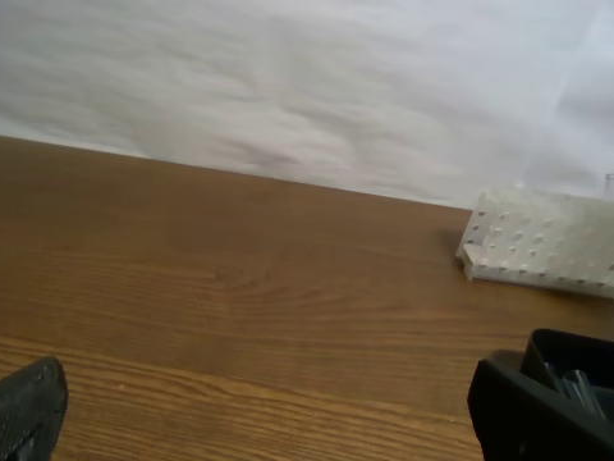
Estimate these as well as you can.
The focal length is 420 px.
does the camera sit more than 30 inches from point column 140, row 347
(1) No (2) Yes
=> (1)
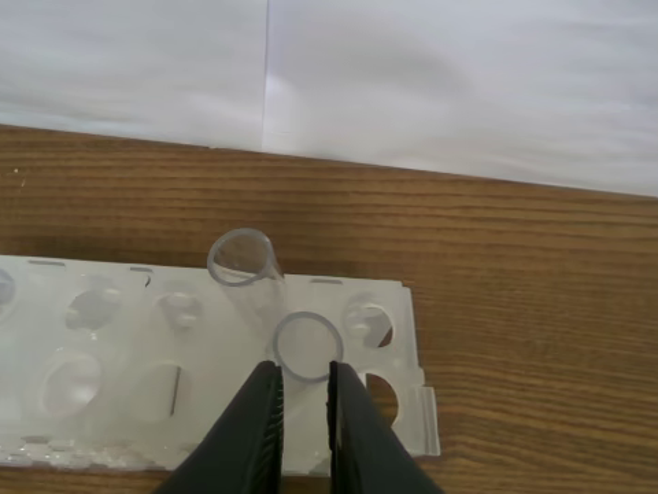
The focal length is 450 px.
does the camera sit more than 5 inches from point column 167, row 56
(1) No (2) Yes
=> (2)
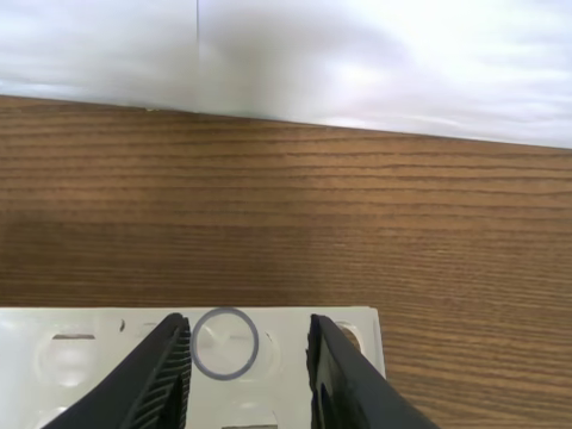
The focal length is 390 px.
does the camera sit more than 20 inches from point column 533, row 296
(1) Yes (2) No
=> (2)
